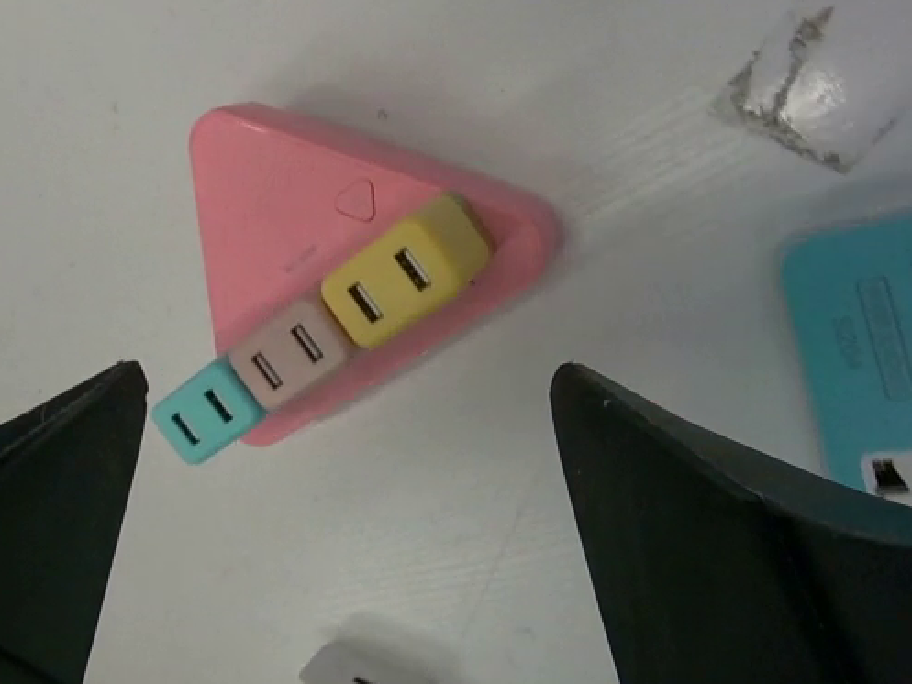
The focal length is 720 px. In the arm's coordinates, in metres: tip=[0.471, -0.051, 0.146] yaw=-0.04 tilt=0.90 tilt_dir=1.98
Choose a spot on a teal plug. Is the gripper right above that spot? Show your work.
Teal plug: pixel (211, 411)
Spot straight below the gripper: (525, 314)
Offset right in the picture ≈ -0.082 m
Offset up in the picture ≈ -0.029 m
Picture right, in the arm's axes = (cos(yaw), sin(yaw)) = (cos(-0.04), sin(-0.04)) = (0.999, -0.040)
Picture up, in the arm's axes = (-sin(yaw), cos(yaw)) = (0.040, 0.999)
Move = offset right × picture right + offset up × picture up = -0.082 × (0.999, -0.040) + (-0.029) × (0.040, 0.999) = (-0.083, -0.026) m
Goal = tip + move = (0.471, -0.051) + (-0.083, -0.026) = (0.388, -0.077) m
Length of the move = √((-0.083)² + (-0.026)²) = 0.087 m
Lined up (within 0.02 m)? 0.087 ≥ 0.02, so no
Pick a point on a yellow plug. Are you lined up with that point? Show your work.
Yellow plug: pixel (435, 250)
Spot straight below the gripper: (525, 314)
Offset right in the picture ≈ -0.002 m
Offset up in the picture ≈ 0.025 m
Picture right, in the arm's axes = (cos(yaw), sin(yaw)) = (cos(-0.04), sin(-0.04)) = (0.999, -0.040)
Picture up, in the arm's axes = (-sin(yaw), cos(yaw)) = (0.040, 0.999)
Move = offset right × picture right + offset up × picture up = -0.002 × (0.999, -0.040) + 0.025 × (0.040, 0.999) = (-0.001, 0.025) m
Goal = tip + move = (0.471, -0.051) + (-0.001, 0.025) = (0.470, -0.026) m
Length of the move = √((-0.001)² + 0.025²) = 0.025 m
Lined up (within 0.02 m)? 0.025 ≥ 0.02, so no
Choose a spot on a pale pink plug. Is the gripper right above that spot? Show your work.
Pale pink plug: pixel (300, 347)
Spot straight below the gripper: (525, 314)
Offset right in the picture ≈ -0.046 m
Offset up in the picture ≈ -0.005 m
Picture right, in the arm's axes = (cos(yaw), sin(yaw)) = (cos(-0.04), sin(-0.04)) = (0.999, -0.040)
Picture up, in the arm's axes = (-sin(yaw), cos(yaw)) = (0.040, 0.999)
Move = offset right × picture right + offset up × picture up = -0.046 × (0.999, -0.040) + (-0.005) × (0.040, 0.999) = (-0.046, -0.003) m
Goal = tip + move = (0.471, -0.051) + (-0.046, -0.003) = (0.425, -0.054) m
Length of the move = √((-0.046)² + (-0.003)²) = 0.046 m
Lined up (within 0.02 m)? 0.046 ≥ 0.02, so no
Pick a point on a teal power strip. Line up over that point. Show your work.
Teal power strip: pixel (856, 281)
Spot straight below the gripper: (525, 314)
Offset right in the picture ≈ 0.098 m
Offset up in the picture ≈ 0.018 m
Picture right, in the arm's axes = (cos(yaw), sin(yaw)) = (cos(-0.04), sin(-0.04)) = (0.999, -0.040)
Picture up, in the arm's axes = (-sin(yaw), cos(yaw)) = (0.040, 0.999)
Move = offset right × picture right + offset up × picture up = 0.098 × (0.999, -0.040) + 0.018 × (0.040, 0.999) = (0.099, 0.014) m
Goal = tip + move = (0.471, -0.051) + (0.099, 0.014) = (0.570, -0.037) m
Length of the move = √(0.099² + 0.014²) = 0.100 m
Lined up before the move (within 0.02 m)? 0.100 ≥ 0.02, so no
